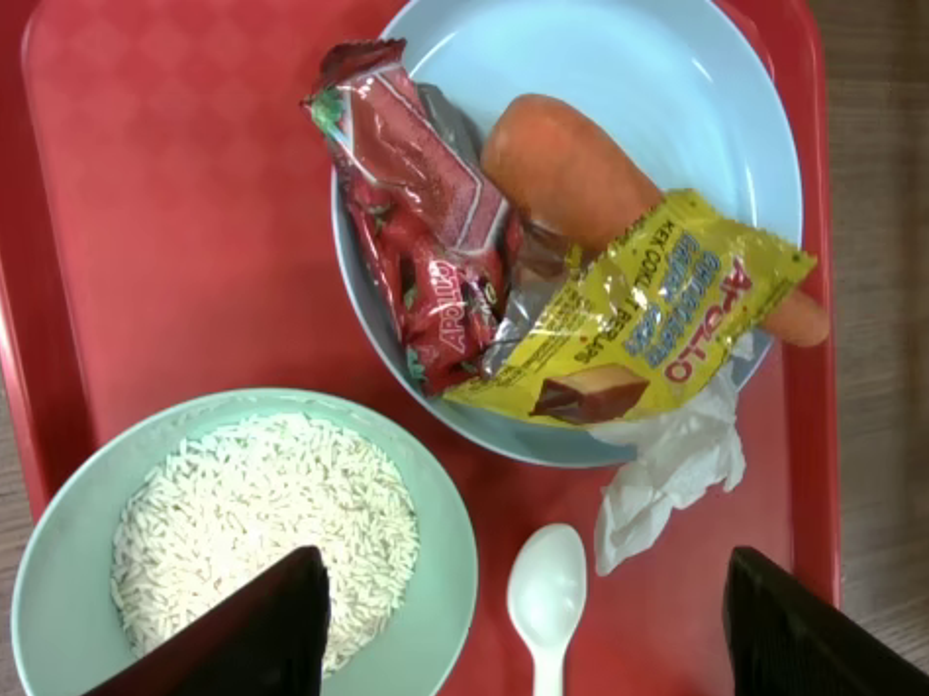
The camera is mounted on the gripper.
**Question:** lateral delta fingertips to the red wrapper at (428, 208)
A. right by 0.030 m
B. left by 0.030 m
**Answer:** B.

**Question:** What forward advance puts the fingertips level with the red wrapper at (428, 208)?
A. 0.058 m
B. 0.117 m
C. 0.236 m
D. 0.474 m
**Answer:** B.

**Question:** What side-to-side motion aligns the claw with the yellow wrapper at (624, 349)?
A. left by 0.026 m
B. right by 0.026 m
**Answer:** B.

**Question:** How far forward, along the gripper's axis, is the white spoon at (551, 565) from the tips of the jaws?
A. 0.061 m
B. 0.114 m
**Answer:** B.

**Question:** How far apart are the fingertips and the white tissue at (690, 457)?
A. 0.128 m
B. 0.216 m
**Answer:** A.

